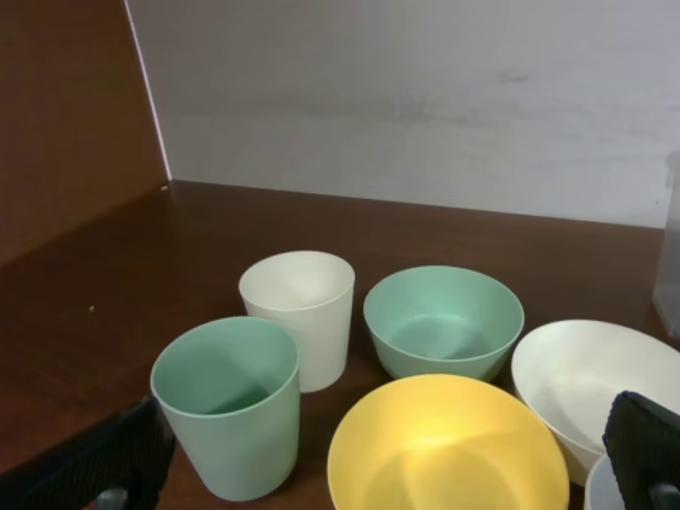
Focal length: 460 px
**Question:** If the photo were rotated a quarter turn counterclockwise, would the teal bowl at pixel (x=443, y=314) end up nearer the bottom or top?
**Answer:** top

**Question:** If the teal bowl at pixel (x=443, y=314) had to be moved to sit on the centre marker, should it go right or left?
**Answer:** left

